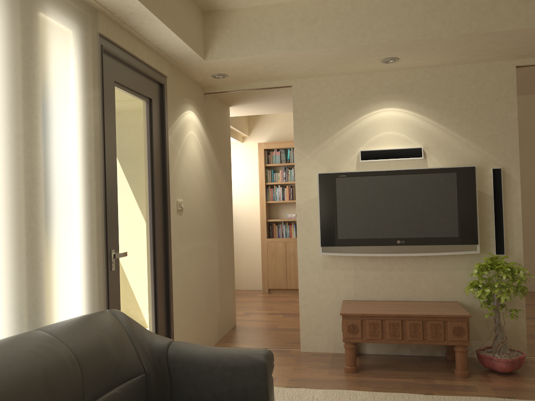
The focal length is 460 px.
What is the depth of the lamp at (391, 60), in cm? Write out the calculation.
Endpoints: (381, 61), (398, 59)
Real span ≈ 15.3 cm
Span in the image = √((398 - 381)² + (61 - 59)²) = 17 px
Depth = focal length × real span / span in the image = 460 × 15.3 / 17 = 414.0 cm
